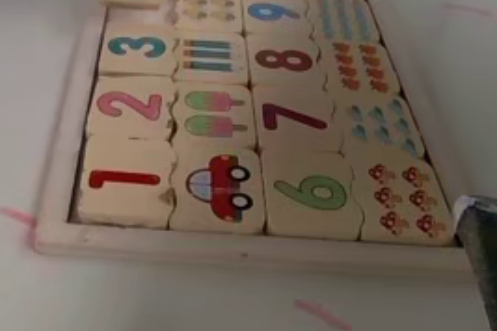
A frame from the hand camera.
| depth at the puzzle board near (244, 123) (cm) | 24 |
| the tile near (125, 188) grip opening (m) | 0.03 |
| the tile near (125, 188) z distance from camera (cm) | 22 |
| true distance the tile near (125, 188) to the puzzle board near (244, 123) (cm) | 5 |
